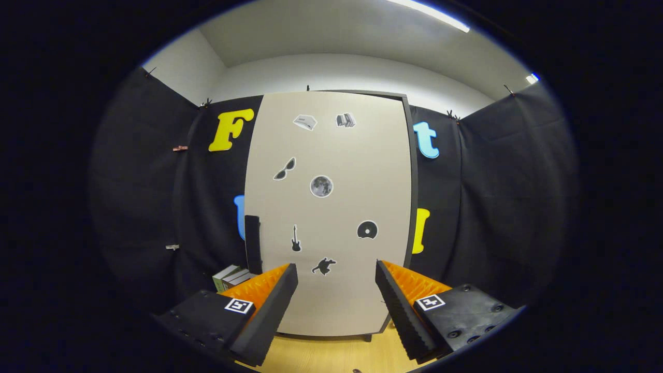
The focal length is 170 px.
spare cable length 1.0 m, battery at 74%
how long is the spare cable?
1.0 m
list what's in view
pale cabinet, stickers, coloured letters, black curtains, gripper fingers
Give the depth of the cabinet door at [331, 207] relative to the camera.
0.342 m.
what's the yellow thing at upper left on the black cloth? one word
letter
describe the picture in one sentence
A fisheye view from a gripper facing a pale cabinet door with black and white stickers, with black cloth and coloured letters on either side.
